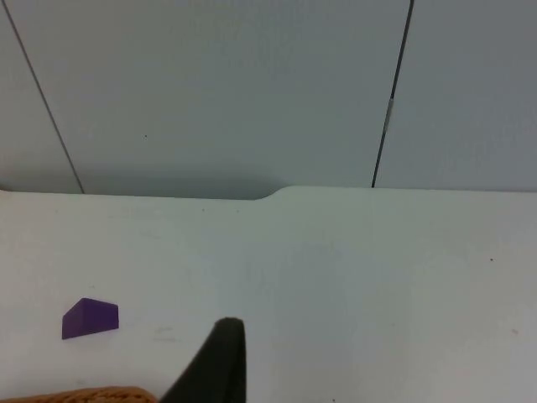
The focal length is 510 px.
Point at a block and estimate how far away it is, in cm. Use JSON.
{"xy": [91, 318], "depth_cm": 54.7}
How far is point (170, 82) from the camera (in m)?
0.579
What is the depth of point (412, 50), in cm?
52.3
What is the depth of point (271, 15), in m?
0.506
